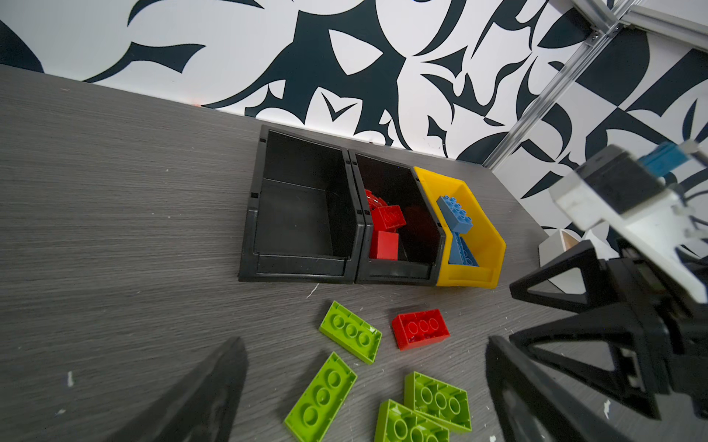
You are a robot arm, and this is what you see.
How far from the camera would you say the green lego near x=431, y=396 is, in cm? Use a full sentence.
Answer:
The camera sees the green lego near x=431, y=396 at a depth of 24.5 cm.
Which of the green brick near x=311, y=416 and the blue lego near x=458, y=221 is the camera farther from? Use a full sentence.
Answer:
Of the green brick near x=311, y=416 and the blue lego near x=458, y=221, the more remote from the camera is the blue lego.
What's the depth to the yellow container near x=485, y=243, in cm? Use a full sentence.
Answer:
The depth of the yellow container near x=485, y=243 is 40.5 cm.
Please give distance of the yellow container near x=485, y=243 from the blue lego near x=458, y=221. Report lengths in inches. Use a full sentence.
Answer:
The vector from the yellow container near x=485, y=243 to the blue lego near x=458, y=221 has a length of 2.7 in.
